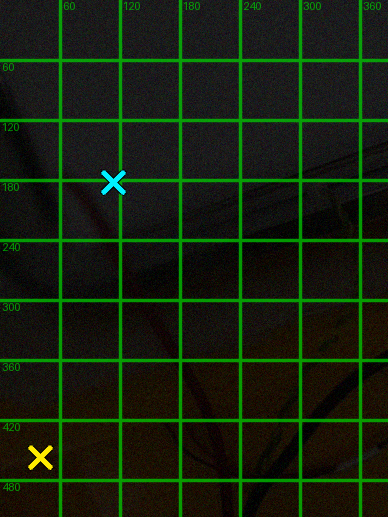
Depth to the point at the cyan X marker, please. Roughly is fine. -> ~26 cm
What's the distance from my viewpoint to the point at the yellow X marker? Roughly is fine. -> ~23 cm
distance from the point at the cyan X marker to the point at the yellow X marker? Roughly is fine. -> ~12 cm
